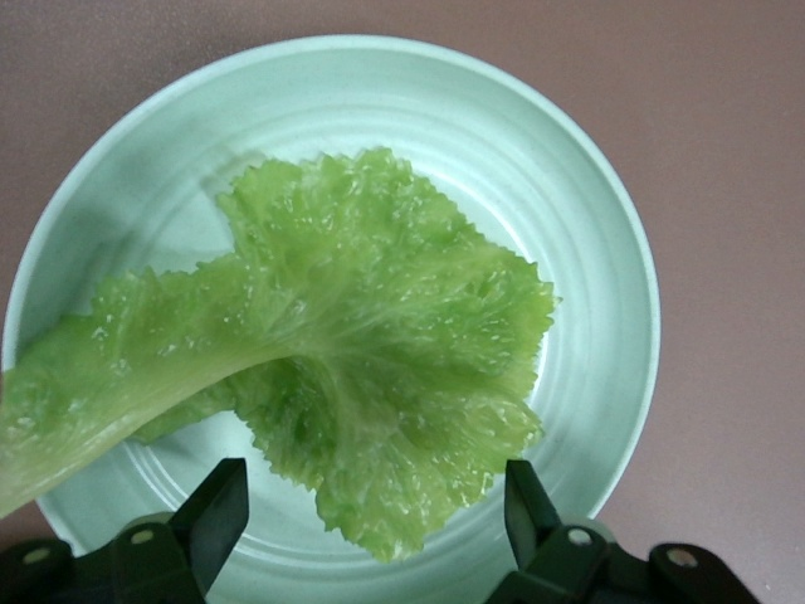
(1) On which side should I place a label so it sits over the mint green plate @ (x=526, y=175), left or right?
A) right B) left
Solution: A
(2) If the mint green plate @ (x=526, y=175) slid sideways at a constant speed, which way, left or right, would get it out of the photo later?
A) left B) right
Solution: A
